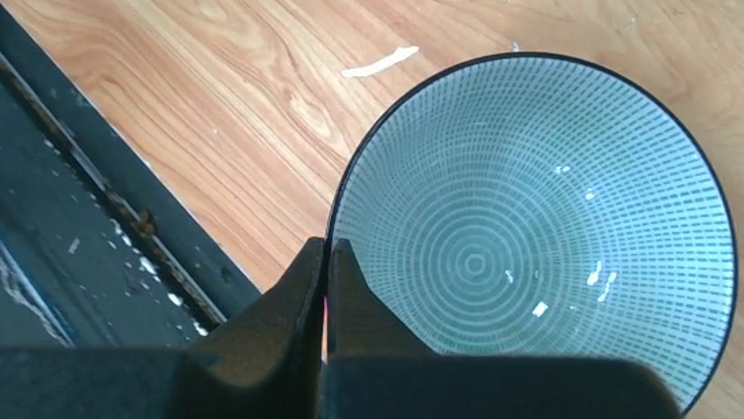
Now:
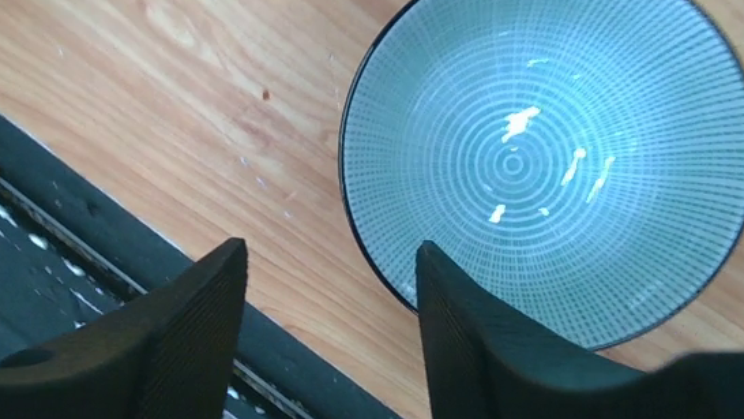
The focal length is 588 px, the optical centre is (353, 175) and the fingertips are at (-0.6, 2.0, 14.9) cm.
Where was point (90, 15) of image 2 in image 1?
[244, 101]
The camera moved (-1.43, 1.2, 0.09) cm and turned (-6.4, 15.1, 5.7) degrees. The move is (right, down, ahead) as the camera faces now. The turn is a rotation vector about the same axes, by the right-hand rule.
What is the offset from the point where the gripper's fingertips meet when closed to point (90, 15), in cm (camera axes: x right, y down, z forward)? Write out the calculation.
Match in image 1: (244, 101)
Lens distortion: small
With the camera's turn undone = (244, 101) rotated by (6.4, -15.1, -5.7) degrees = (56, 43)
Parallax in x = 56 - 90 = -34 px
Pixels from centre = 56 - 353 = -297 px
Depth = (focal length * move right - pixels from centre * move ahead) / parallax = (588 * (-1.43) - (-297) * 0.09) / (-34) = (-840.84 - (-26.73)) / (-34) = -814.11 / (-34) = 23.9 cm
Right of the camera = (x - centre x) * depth / focal length = (90 - 353) * 23.9 / 588 = -10.7 cm
Down from the camera = (y - centre y) * depth / focal length = (15 - 175) * 23.9 / 588 = -6.5 cm
Offset = (right, down, depth) - fingertips = (-10.7, -6.5, 23.9) - (-0.6, 2.0, 14.9) = (-10.1, -8.5, 9.0) cm
Between the fingers? no
